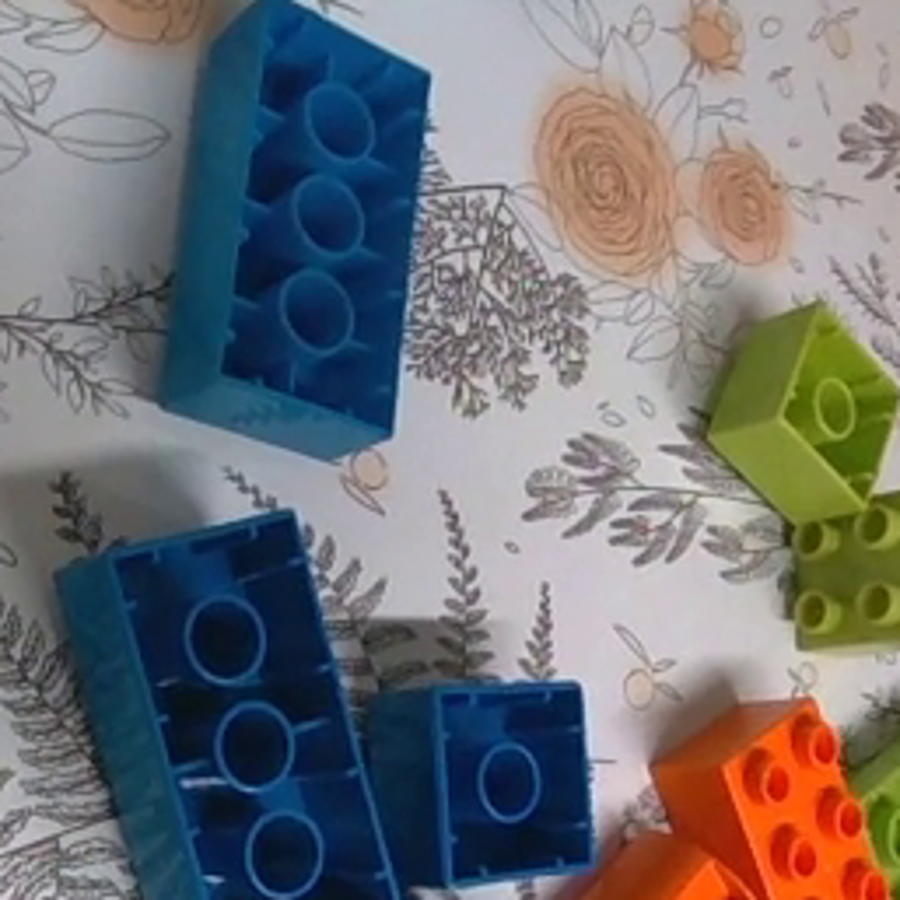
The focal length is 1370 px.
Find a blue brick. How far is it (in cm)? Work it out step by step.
Pixel: (194, 632)
Opposite edges: (113, 789), (349, 724)
Size in the image = sqrt((349 - 113)**2 + (789 - 724)**2) = 245 px
True size ~ 3.6 cm
Distance from the camera = focal length * true size / size in the image = 1370 * 3.6 / 245 = 20.1 cm
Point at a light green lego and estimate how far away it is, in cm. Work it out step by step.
Pixel: (810, 404)
Opposite edges: (738, 346), (875, 482)
Size in the image = sqrt((875 - 738)**2 + (482 - 346)**2) = 193 px
True size ~ 4.0 cm
Distance from the camera = focal length * true size / size in the image = 1370 * 4.0 / 193 = 28.4 cm
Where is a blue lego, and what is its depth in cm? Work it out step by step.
Pixel: (295, 229)
Opposite edges: (273, 441), (321, 20)
Size in the image = sqrt((321 - 273)**2 + (441 - 20)**2) = 424 px
True size ~ 6.7 cm
Distance from the camera = focal length * true size / size in the image = 1370 * 6.7 / 424 = 21.6 cm
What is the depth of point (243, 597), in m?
0.20
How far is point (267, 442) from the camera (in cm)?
22.0
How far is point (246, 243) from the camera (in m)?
0.21
